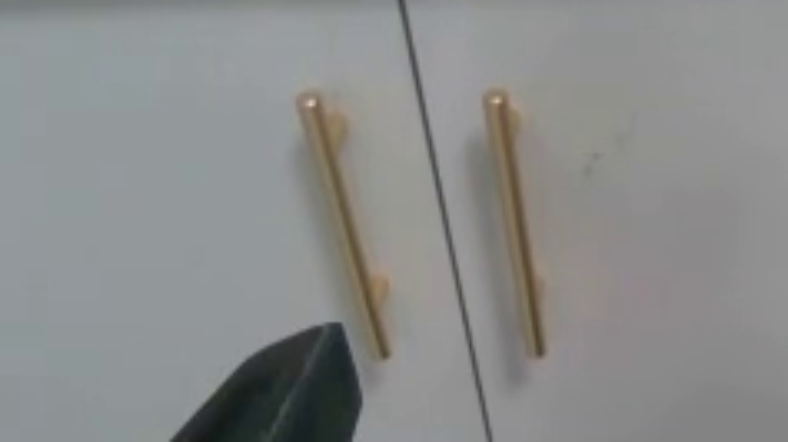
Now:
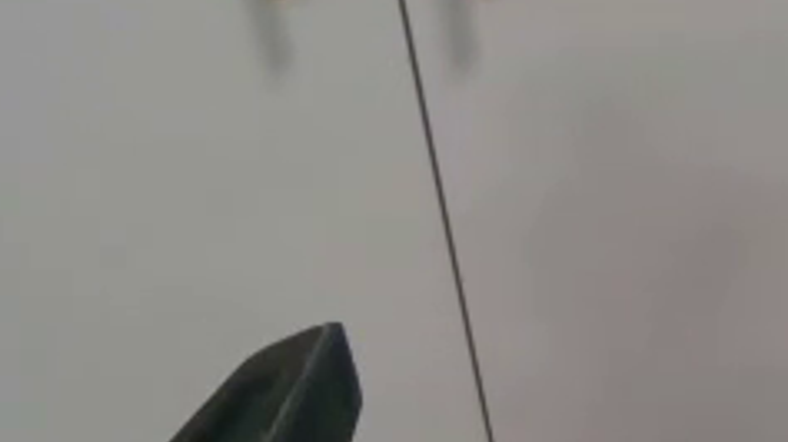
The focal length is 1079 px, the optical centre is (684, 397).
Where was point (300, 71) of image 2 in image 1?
[387, 387]
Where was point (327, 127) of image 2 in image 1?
[406, 423]
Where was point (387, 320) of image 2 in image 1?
out of view
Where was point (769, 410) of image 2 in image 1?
out of view
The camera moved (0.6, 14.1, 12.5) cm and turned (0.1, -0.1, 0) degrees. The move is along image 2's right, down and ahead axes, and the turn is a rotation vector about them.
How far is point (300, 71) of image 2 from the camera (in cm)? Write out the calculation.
In image 1: (387, 387)
Lens distortion: small
Corrected for the turn = (387, 387) rotated by (-0.1, 0.1, 0) degrees = (389, 389)
Disparity in y = 389 - 71 = 318 px
Pixels from centre = 389 - 397 = -8 px
Depth = (focal length * move down - pixels from centre * move ahead) / disparity = (1079 * 14.1 - (-8) * 12.5) / 318 = (15213.9 - (-100)) / 318 = 15313.9 / 318 = 48.2 cm
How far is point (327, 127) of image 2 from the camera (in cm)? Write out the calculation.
In image 1: (406, 423)
Lens distortion: small
Corrected for the turn = (406, 423) rotated by (-0.1, 0.1, 0) degrees = (408, 425)
Disparity in y = 425 - 127 = 298 px
Pixels from centre = 425 - 397 = 28 px
Depth = (focal length * move down - pixels from centre * move ahead) / disparity = (1079 * 14.1 - 28 * 12.5) / 298 = (15213.9 - 350) / 298 = 14863.9 / 298 = 49.9 cm
